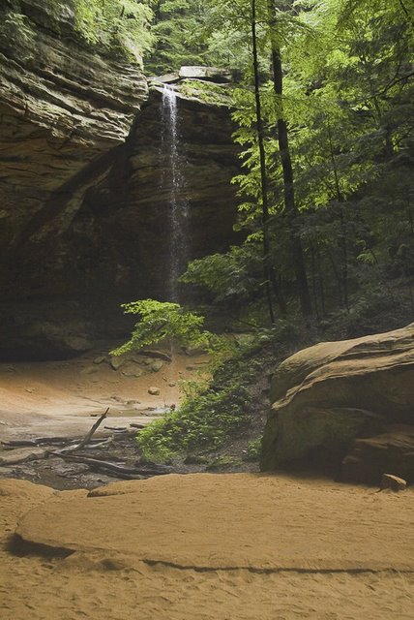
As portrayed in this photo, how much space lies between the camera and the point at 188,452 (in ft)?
29.3

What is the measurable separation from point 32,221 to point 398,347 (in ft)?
46.1

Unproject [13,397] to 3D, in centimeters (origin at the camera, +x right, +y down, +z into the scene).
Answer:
(-553, 250, 1483)

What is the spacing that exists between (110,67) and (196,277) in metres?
7.53

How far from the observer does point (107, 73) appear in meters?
14.0

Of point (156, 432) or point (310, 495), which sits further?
point (156, 432)

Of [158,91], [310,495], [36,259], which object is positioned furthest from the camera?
[36,259]

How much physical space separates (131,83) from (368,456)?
12488mm

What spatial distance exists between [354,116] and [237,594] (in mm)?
8952

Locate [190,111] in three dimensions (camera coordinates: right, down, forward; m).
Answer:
(-0.55, -6.37, 16.73)

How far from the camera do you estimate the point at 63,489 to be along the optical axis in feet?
23.7

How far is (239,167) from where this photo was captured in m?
17.8

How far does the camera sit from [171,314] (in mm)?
9719

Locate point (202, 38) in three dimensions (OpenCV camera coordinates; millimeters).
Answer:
(-87, -5412, 10367)

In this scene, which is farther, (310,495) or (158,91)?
(158,91)

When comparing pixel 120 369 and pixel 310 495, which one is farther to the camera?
pixel 120 369

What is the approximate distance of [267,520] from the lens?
451 centimetres

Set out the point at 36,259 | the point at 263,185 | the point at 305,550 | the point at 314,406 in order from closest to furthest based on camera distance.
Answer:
the point at 305,550 → the point at 314,406 → the point at 263,185 → the point at 36,259

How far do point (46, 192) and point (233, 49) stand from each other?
25.7 feet

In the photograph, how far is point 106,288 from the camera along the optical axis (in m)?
21.2

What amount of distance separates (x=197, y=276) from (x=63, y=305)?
1195 centimetres

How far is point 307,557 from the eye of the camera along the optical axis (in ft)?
12.3

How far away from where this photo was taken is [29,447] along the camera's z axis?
9594 millimetres
